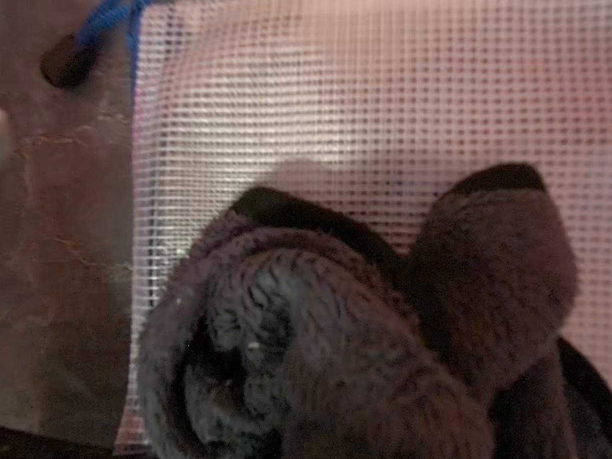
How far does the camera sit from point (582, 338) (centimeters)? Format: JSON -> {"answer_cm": 8.9}
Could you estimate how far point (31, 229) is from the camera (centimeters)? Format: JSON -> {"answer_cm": 13.1}
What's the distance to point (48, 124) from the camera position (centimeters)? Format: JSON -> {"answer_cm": 13.0}
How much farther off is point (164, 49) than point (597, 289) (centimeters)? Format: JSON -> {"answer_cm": 3.1}
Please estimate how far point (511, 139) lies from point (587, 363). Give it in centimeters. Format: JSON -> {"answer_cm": 6.1}
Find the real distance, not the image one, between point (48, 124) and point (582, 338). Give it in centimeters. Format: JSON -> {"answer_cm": 18.7}
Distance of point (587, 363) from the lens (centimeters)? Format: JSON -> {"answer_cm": 8.6}
